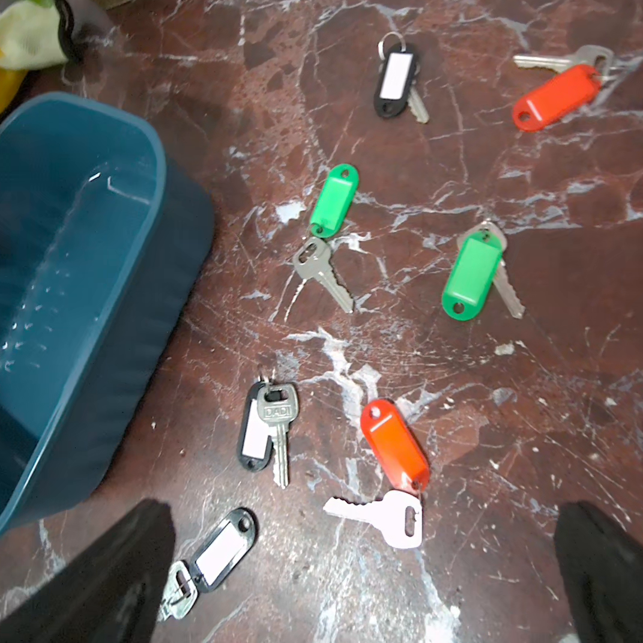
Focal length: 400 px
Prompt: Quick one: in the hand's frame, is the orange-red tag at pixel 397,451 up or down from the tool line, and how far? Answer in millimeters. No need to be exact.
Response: 81 mm down.

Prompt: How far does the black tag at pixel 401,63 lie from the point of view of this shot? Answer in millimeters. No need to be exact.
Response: 264 mm.

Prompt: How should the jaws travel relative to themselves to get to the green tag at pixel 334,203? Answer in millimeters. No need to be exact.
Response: 21 mm to the left, then 16 mm up, then 191 mm forward.

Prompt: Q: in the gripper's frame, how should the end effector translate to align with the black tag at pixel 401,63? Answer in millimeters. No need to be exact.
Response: 23 mm to the right, then 91 mm up.

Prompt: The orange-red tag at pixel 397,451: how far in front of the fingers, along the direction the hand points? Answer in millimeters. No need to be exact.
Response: 93 mm.

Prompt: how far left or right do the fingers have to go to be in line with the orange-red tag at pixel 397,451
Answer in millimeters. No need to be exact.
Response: 17 mm to the right.

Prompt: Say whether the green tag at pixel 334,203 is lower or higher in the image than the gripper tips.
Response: Higher.

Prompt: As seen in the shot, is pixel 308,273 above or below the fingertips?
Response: Above.

